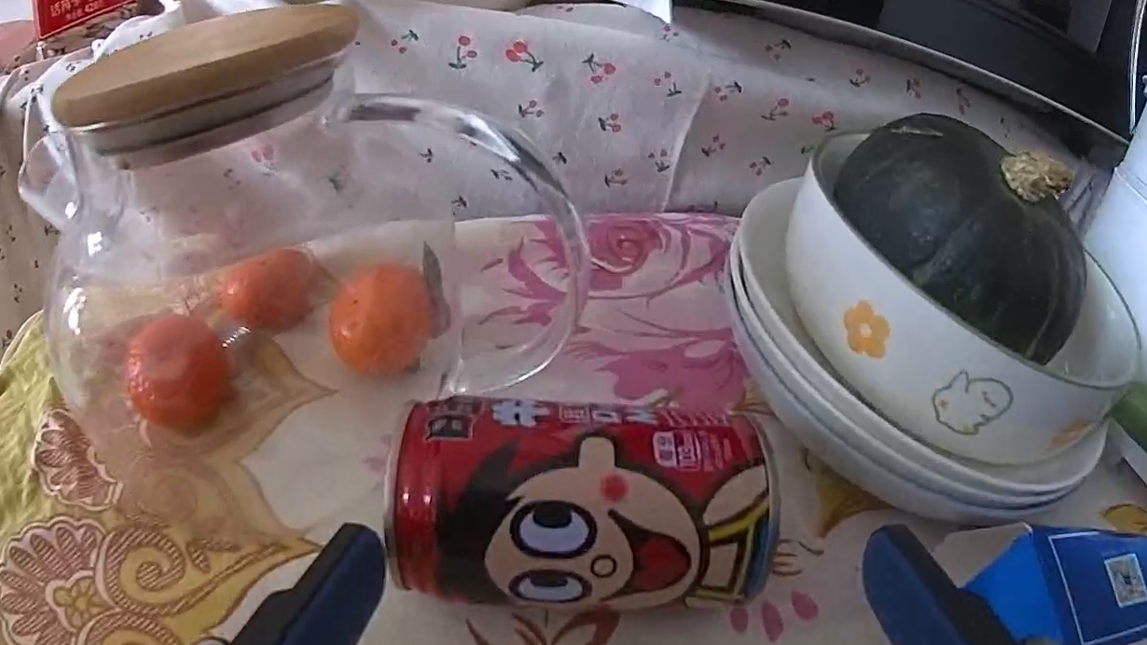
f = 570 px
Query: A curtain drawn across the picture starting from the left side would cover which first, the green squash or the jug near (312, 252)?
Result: the jug
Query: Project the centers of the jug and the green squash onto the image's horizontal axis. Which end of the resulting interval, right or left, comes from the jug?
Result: left
